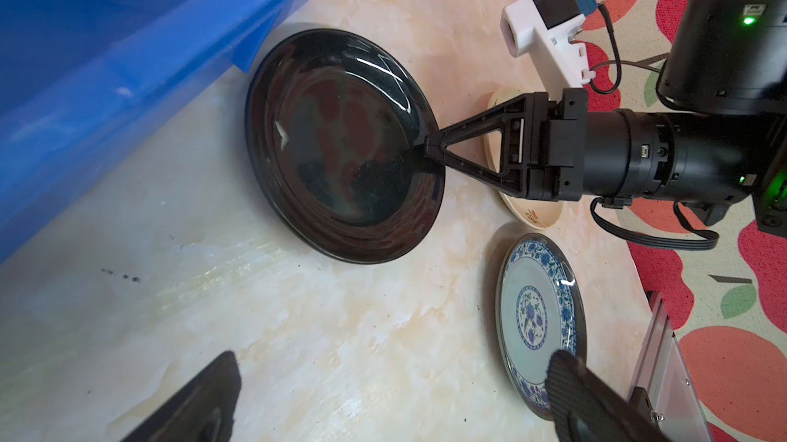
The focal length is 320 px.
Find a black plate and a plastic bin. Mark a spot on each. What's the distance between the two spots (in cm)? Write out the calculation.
Black plate: pixel (339, 117), depth ≈ 22.2 cm
Plastic bin: pixel (91, 34), depth ≈ 14.7 cm
Difference across the image ≈ 10.4 cm
Depth difference = 22.2 - 14.7 = 7.5 cm
Straight-line distance = sqrt(difference across the image^2 + depth difference^2) = sqrt(10.4^2 + 7.5^2) = 12.8 cm
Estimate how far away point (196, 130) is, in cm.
17.0
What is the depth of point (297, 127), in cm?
20.2
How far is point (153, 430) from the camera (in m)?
0.07
